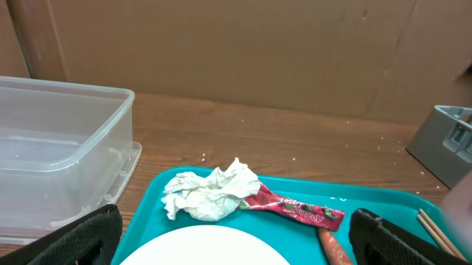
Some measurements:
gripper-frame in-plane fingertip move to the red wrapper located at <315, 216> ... Right 9.4cm, then down 14.2cm.
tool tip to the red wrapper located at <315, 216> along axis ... 14.1cm.
